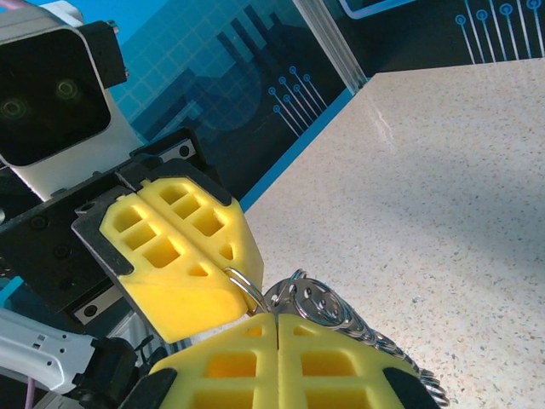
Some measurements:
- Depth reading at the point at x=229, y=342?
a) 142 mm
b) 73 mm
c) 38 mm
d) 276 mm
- b
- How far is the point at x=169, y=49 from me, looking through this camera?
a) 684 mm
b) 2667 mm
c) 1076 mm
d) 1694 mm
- a
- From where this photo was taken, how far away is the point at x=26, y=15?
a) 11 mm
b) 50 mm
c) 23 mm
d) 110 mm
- d
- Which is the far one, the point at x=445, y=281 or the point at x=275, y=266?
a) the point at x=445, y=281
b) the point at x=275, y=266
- b
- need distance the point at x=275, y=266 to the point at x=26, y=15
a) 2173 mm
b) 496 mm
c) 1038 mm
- b
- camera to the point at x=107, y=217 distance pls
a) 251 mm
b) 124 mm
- b
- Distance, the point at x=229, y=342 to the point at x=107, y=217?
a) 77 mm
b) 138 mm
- a
